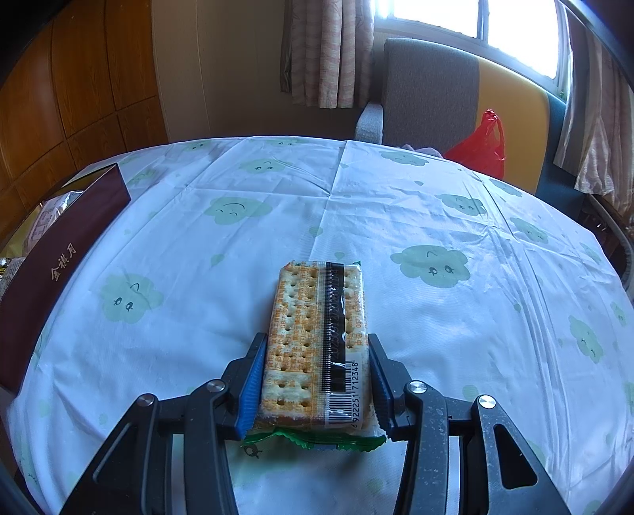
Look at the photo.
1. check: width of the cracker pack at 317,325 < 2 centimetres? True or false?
False.
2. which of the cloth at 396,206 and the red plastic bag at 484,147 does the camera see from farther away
red plastic bag
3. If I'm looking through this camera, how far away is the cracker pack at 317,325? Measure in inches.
4.4
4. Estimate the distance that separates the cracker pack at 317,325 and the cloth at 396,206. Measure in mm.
158
